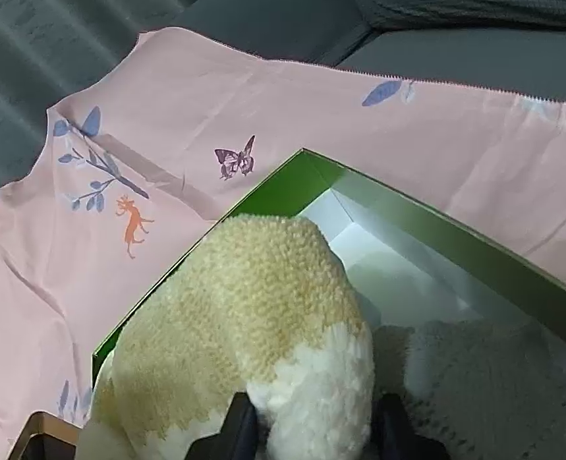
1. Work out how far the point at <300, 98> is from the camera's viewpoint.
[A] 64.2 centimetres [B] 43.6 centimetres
[B]
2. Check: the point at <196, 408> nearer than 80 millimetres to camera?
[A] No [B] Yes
[A]
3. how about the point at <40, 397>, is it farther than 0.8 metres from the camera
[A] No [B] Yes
[A]
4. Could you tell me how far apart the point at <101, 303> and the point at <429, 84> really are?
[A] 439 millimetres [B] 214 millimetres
[A]
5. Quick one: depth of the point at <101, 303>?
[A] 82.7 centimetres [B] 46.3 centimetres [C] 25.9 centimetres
[B]
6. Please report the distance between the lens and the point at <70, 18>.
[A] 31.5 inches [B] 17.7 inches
[A]
